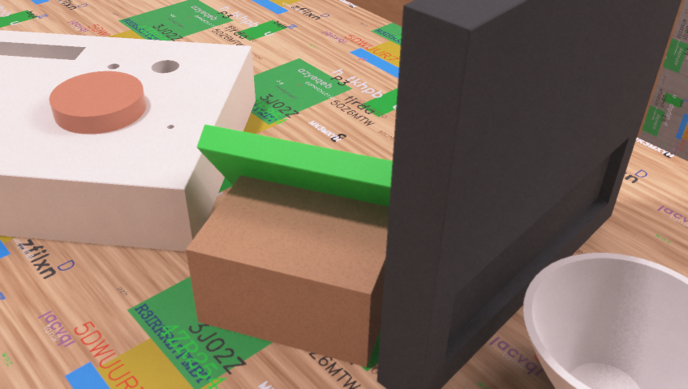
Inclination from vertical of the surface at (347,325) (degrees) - 0°
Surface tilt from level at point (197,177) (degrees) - 90°
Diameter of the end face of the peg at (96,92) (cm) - 5.5cm
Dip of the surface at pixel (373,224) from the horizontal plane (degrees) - 0°
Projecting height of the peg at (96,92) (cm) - 1.2cm
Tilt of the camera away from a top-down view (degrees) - 52°
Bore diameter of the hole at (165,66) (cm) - 1.9cm
